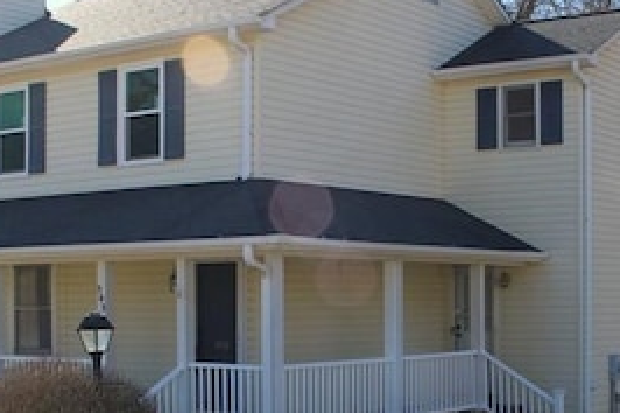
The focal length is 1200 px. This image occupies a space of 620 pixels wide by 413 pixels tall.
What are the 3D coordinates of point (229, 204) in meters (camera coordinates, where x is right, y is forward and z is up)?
(-0.95, 14.47, 0.02)

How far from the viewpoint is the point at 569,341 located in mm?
17178

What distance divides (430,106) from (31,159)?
19.5 feet

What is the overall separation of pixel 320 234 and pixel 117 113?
434 centimetres

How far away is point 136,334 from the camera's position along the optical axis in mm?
16521

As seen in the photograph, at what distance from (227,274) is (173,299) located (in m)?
0.96

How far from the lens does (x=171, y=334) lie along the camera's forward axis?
52.9 feet

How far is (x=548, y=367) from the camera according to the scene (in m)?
17.3

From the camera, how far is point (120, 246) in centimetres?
1423

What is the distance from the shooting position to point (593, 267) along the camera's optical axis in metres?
17.3

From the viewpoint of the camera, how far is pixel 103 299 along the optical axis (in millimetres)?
14258

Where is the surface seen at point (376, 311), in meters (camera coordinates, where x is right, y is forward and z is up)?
(0.93, 16.82, -1.47)

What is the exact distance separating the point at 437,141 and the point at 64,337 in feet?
20.6

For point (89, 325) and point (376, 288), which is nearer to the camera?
point (89, 325)

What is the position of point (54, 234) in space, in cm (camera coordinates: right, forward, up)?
(-327, 1567, -37)

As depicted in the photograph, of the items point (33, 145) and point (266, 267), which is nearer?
point (266, 267)

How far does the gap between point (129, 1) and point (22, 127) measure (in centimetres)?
296

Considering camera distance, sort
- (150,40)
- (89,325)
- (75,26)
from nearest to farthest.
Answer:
(89,325) → (150,40) → (75,26)

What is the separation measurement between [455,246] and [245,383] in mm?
3675

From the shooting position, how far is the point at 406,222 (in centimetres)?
1602

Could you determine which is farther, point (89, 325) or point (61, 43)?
point (61, 43)

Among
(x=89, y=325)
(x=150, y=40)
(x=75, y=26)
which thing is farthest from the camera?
(x=75, y=26)

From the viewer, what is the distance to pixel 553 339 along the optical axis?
682 inches
